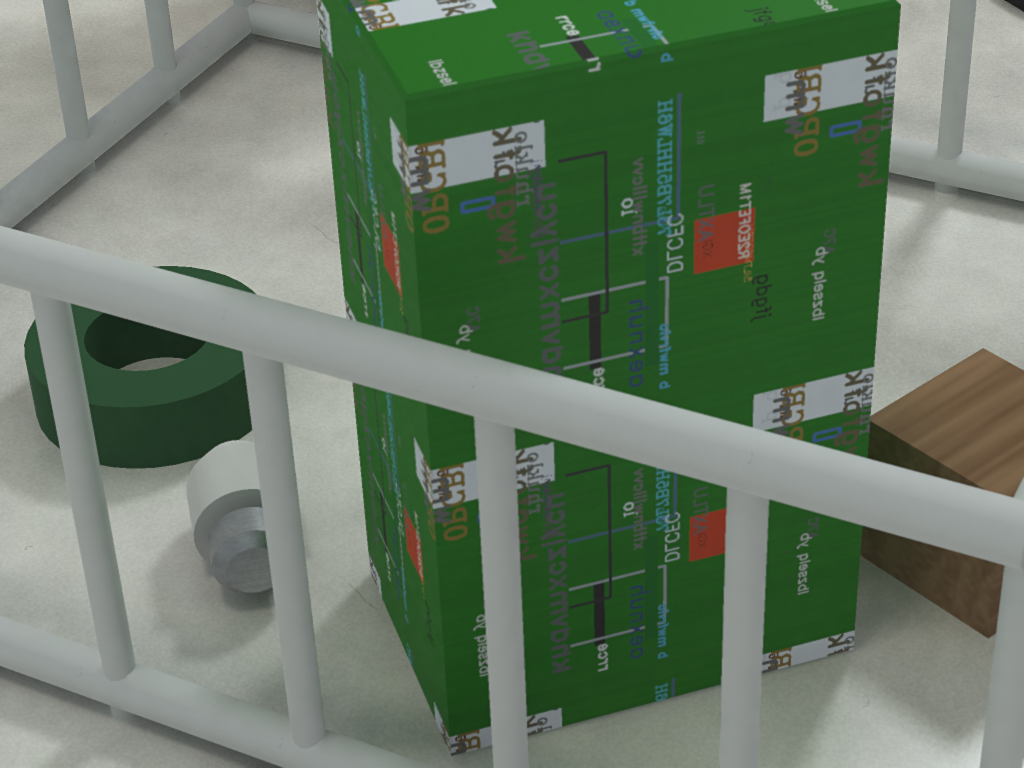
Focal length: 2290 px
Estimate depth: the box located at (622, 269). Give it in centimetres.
42.3cm, roughly.

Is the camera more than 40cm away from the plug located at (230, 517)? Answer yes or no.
Yes

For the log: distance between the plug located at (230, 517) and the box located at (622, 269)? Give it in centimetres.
Best guess: 13.5cm.

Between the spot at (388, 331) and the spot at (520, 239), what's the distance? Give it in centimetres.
About 3.1cm apart.

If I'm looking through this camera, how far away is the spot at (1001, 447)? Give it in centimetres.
Approximately 49.7cm.

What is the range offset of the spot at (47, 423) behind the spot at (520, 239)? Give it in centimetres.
It's 16.0cm deeper.

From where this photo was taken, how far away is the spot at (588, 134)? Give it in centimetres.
That's 40.4cm.

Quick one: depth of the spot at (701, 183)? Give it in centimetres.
Its depth is about 41.8cm.

